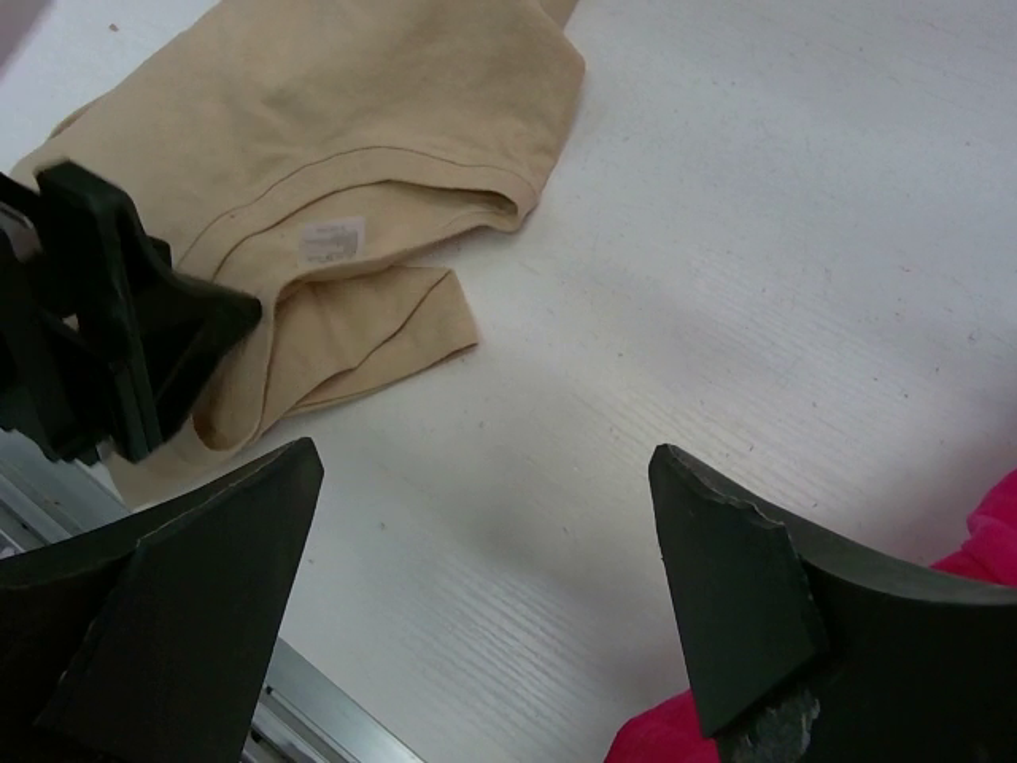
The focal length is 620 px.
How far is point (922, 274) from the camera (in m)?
0.275
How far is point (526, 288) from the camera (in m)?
0.301
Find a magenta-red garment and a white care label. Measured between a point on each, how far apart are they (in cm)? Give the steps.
Magenta-red garment: pixel (661, 735), depth ~ 19.7 cm
White care label: pixel (329, 242), depth ~ 31.3 cm
Difference across the image ~ 23.1 cm
Depth difference = 31.3 - 19.7 = 11.6 cm
Distance = sqrt(difference across the image**2 + depth difference**2) = sqrt(23.1**2 + 11.6**2) = 25.8 cm
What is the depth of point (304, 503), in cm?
14.2
